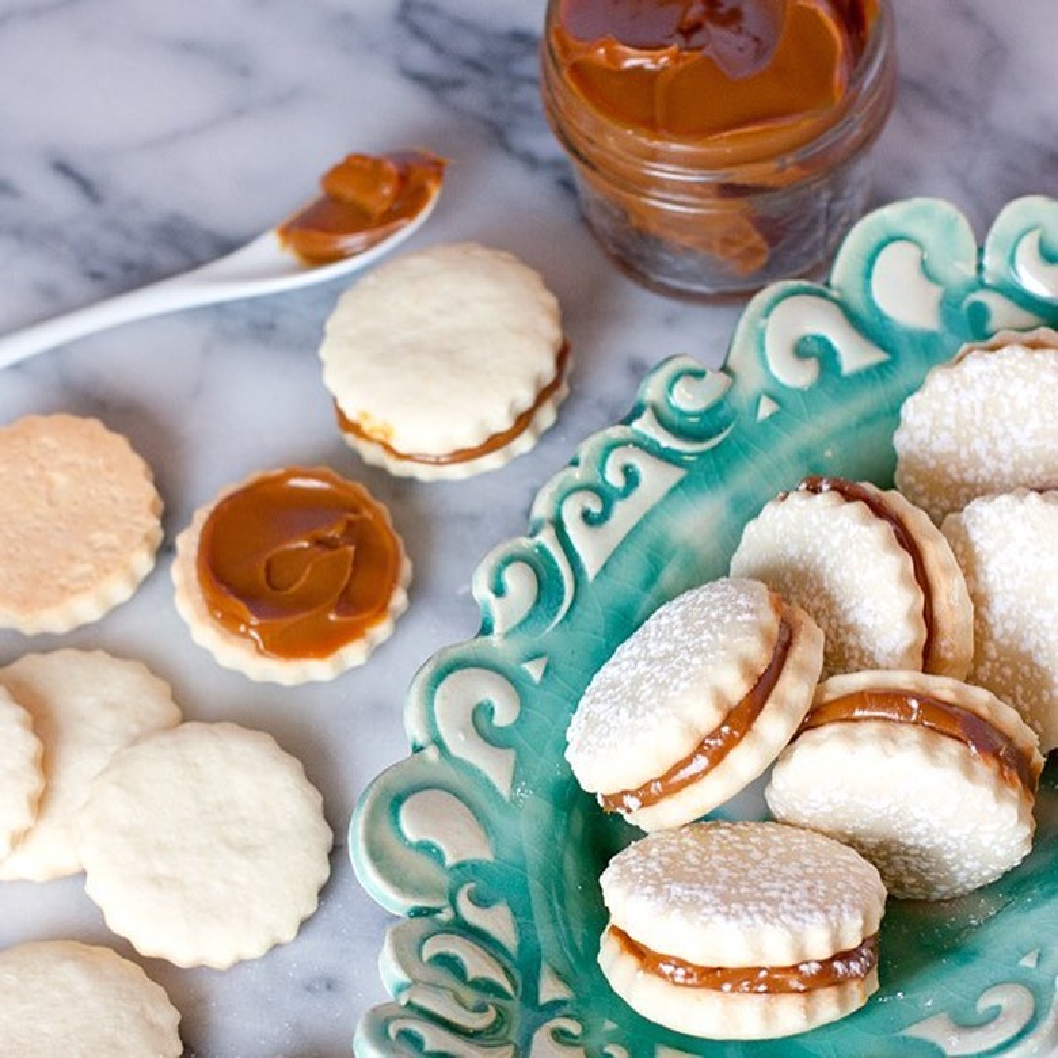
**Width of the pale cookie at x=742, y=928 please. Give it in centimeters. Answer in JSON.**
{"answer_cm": 5.0}

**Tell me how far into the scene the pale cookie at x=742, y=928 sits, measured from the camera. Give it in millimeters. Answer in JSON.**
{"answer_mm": 556}

